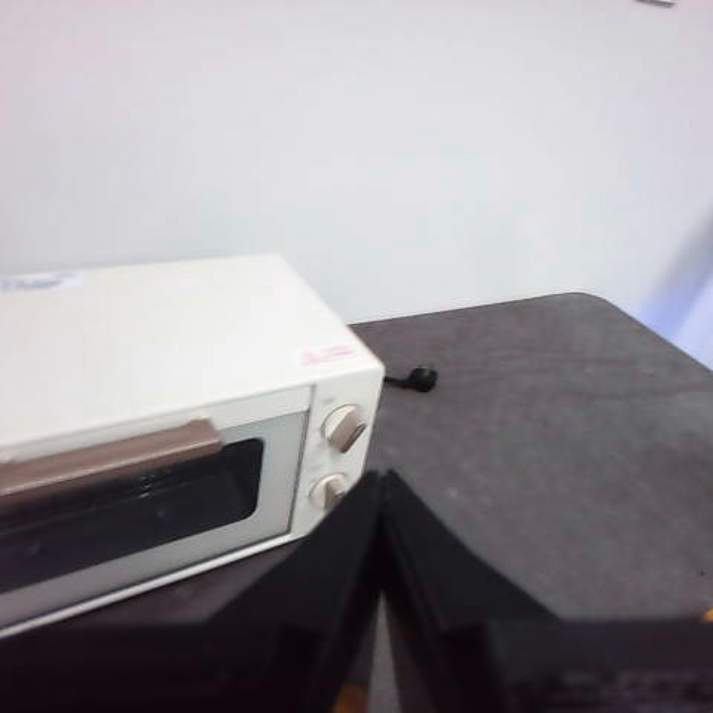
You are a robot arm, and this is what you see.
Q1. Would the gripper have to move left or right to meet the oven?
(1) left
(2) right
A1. (1) left

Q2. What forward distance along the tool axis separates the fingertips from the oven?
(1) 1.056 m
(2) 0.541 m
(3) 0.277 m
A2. (3) 0.277 m

